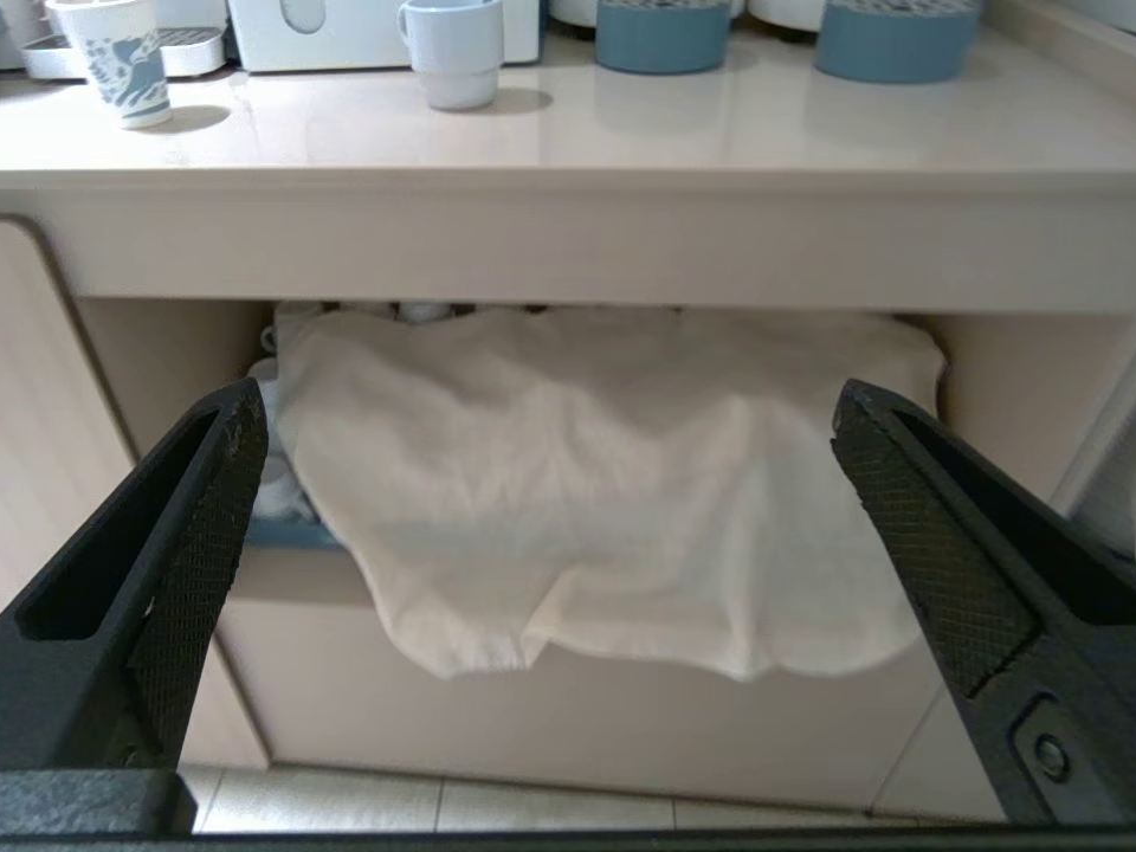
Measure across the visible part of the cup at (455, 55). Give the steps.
Real span ≈ 7.2 cm
Endpoints: (410, 55), (503, 55)
Span in pixels = 503 − 410 = 93 px
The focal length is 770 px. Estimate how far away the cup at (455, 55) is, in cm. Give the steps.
Distance from the camera = focal length × real span / span in pixels = 770 × 7.2 / 93 = 59.6 cm
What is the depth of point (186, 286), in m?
0.599
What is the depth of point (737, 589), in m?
0.786
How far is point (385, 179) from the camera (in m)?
0.525
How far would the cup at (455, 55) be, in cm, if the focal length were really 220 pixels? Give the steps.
Distance from the camera = focal length × real span / span in pixels = 220 × 7.2 / 93 = 17.0 cm
